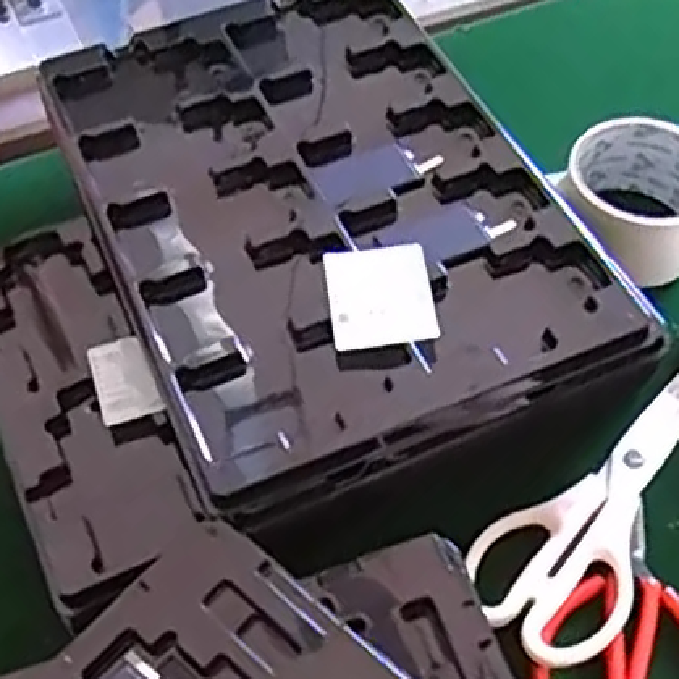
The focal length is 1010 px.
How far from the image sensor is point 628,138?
0.62 metres

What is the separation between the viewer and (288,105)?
61.5 centimetres

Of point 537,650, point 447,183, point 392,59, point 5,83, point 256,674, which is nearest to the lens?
point 256,674

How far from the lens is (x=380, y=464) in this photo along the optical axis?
0.47 metres

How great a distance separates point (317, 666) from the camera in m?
0.41

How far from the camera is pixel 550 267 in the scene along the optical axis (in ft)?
1.74

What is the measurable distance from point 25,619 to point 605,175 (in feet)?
1.40

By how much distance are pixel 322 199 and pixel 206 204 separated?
9.2 centimetres

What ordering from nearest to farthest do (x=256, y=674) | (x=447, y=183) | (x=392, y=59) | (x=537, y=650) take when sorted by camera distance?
(x=256, y=674), (x=537, y=650), (x=447, y=183), (x=392, y=59)

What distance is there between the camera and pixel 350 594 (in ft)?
1.44

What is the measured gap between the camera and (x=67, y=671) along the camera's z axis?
1.356 feet

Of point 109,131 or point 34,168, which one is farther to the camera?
point 34,168

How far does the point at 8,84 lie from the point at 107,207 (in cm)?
31.3

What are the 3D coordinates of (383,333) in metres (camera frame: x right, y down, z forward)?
(0.022, -0.003, 0.491)

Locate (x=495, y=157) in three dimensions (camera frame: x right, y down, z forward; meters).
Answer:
(0.088, -0.102, 0.566)

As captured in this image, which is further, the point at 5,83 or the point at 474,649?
the point at 5,83

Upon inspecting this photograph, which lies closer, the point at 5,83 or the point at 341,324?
the point at 341,324

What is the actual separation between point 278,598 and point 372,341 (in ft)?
0.44

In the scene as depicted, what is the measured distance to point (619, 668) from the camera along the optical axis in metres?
0.46

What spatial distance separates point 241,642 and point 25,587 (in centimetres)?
13.1

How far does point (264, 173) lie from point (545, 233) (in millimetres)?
163

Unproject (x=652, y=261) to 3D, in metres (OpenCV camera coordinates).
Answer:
(0.184, -0.046, 0.592)

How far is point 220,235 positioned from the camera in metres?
0.60
